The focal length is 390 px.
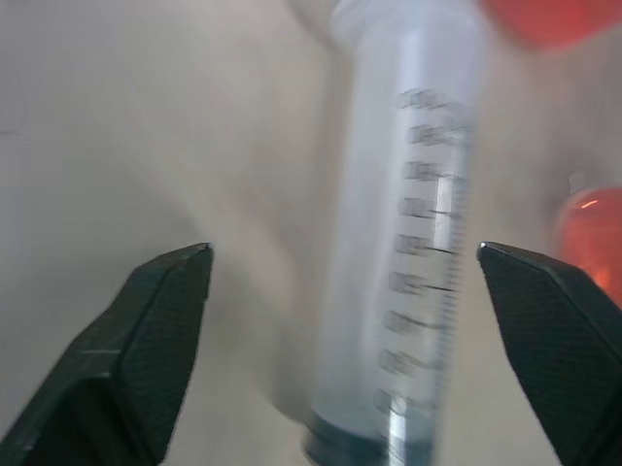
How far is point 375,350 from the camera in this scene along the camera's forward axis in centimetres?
9.4

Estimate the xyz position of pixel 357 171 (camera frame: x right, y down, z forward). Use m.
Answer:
(0.013, -0.018, 0.108)

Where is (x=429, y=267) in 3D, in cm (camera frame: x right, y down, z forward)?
(2.9, 0.8, 9.6)

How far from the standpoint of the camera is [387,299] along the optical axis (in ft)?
0.318

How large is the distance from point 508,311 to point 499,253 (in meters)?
0.015

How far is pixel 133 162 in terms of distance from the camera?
0.095 m

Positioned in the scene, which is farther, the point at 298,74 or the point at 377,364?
the point at 298,74

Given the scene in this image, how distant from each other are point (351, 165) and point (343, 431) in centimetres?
7.1

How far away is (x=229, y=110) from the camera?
10.7cm

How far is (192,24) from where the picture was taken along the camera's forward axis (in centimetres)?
10.6

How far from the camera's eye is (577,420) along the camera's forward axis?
0.211ft

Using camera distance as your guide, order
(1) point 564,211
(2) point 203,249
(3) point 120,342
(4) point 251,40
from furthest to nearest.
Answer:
(1) point 564,211 > (4) point 251,40 > (2) point 203,249 > (3) point 120,342

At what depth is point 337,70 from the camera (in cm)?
12.3

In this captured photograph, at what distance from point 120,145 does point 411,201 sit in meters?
0.075

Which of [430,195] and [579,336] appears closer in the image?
[579,336]

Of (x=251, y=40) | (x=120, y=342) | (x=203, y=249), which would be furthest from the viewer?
(x=251, y=40)

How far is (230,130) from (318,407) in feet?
0.252

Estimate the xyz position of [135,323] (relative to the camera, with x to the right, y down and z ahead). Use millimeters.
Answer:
(-29, 15, 62)

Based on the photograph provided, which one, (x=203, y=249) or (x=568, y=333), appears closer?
(x=568, y=333)

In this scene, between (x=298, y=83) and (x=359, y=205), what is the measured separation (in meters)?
0.043

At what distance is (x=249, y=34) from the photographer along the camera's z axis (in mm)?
112

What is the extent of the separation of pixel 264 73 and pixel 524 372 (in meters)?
0.101

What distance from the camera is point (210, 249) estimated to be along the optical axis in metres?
0.095
